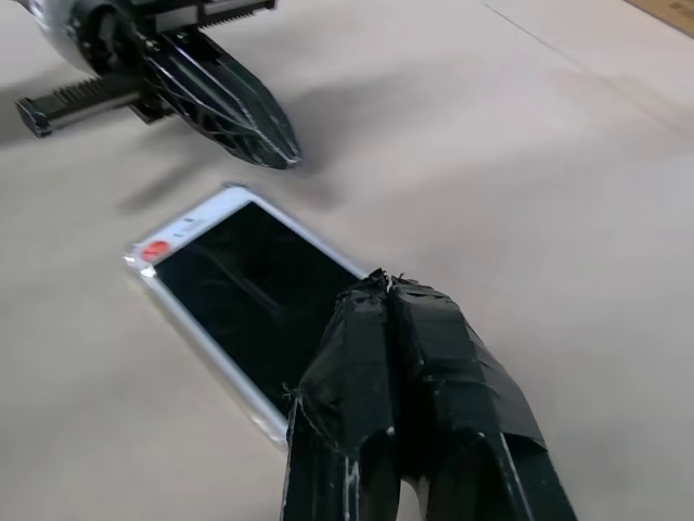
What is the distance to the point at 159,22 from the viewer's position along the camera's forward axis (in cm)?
16.1

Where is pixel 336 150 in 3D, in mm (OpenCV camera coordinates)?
(-3, -52, 202)

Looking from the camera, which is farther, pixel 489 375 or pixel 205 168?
pixel 205 168

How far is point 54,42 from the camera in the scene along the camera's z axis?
0.572 ft

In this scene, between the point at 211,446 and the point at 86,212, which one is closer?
the point at 211,446

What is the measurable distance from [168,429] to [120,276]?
0.068m

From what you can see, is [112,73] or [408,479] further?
[112,73]

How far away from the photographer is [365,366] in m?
0.063

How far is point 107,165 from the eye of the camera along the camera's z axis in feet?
0.685

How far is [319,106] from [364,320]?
0.580 feet

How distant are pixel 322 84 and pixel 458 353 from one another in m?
0.205

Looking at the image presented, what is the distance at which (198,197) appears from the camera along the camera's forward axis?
0.626 ft

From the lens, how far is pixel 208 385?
13.7 cm

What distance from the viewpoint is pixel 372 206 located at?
17.8 cm

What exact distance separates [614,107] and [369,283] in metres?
0.192

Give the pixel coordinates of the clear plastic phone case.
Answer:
(152, 284)

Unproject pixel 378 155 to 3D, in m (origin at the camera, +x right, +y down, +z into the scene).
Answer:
(0.017, -0.048, 0.198)

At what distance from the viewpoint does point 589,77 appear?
0.225 meters
